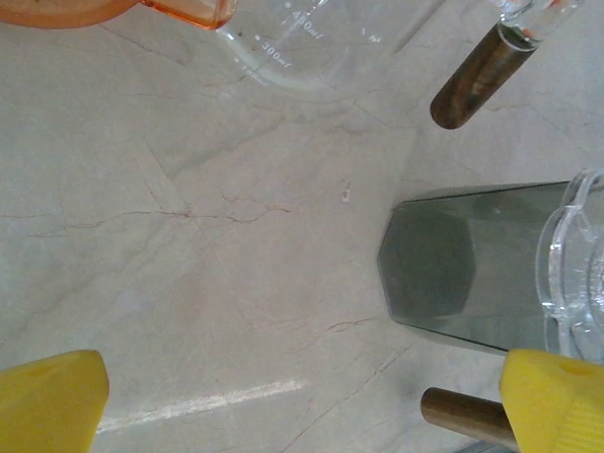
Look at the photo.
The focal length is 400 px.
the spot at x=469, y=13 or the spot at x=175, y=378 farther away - the spot at x=469, y=13
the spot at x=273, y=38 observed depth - 198mm
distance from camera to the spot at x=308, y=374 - 204mm
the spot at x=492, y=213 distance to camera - 182mm
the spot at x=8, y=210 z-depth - 140mm
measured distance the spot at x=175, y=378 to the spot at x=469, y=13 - 301mm
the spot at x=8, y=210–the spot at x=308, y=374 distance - 150mm
